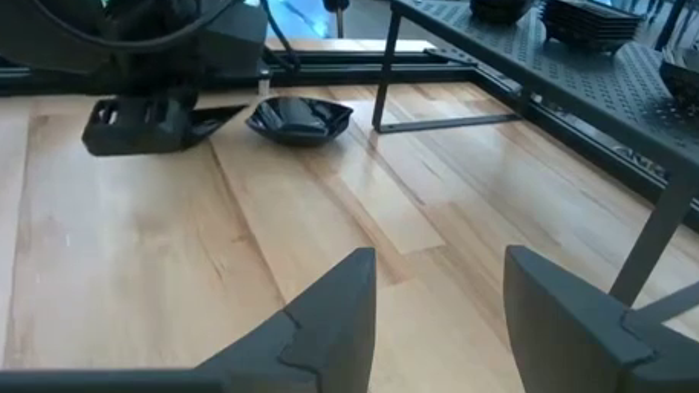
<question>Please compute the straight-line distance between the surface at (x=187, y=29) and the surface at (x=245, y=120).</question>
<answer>0.155 m</answer>
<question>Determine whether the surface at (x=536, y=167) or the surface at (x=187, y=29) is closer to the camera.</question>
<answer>the surface at (x=187, y=29)</answer>
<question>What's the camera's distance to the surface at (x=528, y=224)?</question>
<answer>0.416 m</answer>
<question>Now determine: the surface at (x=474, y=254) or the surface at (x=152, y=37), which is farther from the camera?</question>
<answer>the surface at (x=474, y=254)</answer>
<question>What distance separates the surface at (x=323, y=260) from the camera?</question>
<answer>0.348 m</answer>
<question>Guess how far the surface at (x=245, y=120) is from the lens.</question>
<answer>0.466 m</answer>
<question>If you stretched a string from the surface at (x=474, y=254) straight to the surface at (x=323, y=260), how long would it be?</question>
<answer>0.115 m</answer>
